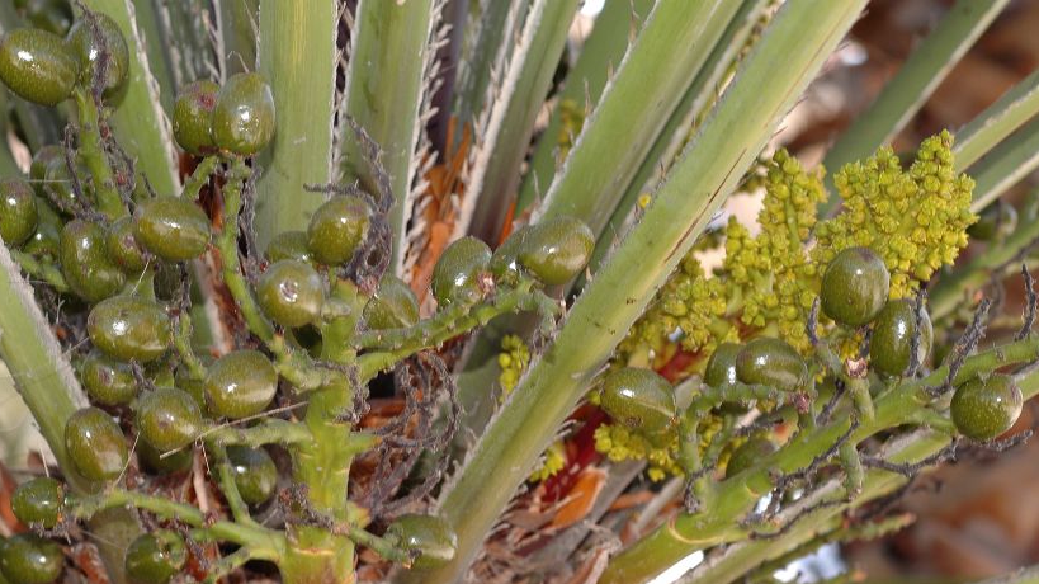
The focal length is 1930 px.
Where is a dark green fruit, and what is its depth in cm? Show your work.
Position in the image: (102, 51)
Endpoints: (85, 14), (119, 103)
Apparent size = √((119 - 85)² + (103 - 14)²) = 95 px
Real size ≈ 1.9 cm
Distance from the camera = focal length · real size / apparent size = 1930 · 1.9 / 95 = 38.6 cm
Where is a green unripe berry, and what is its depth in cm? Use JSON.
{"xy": [36, 65], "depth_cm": 37.4}
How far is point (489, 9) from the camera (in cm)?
51.7
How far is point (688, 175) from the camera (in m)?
0.361
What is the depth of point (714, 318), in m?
0.427
